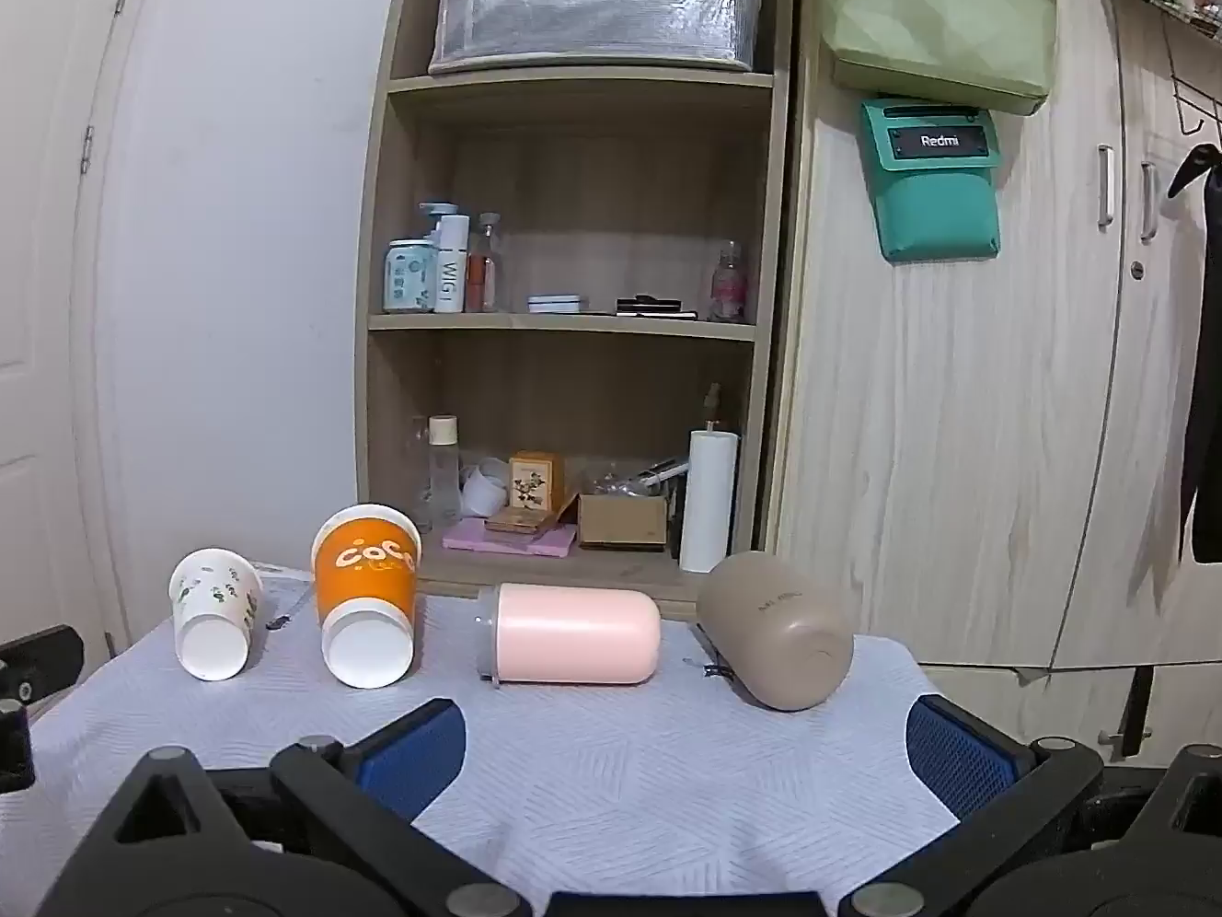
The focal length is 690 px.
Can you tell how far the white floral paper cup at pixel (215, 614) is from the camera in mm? 366 millimetres
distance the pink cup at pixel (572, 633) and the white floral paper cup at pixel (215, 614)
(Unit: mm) 239 millimetres
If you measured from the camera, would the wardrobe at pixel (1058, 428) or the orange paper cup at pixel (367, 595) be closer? The orange paper cup
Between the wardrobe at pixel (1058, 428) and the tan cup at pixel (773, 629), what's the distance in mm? 510 millimetres
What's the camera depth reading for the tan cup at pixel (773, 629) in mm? 410 millimetres
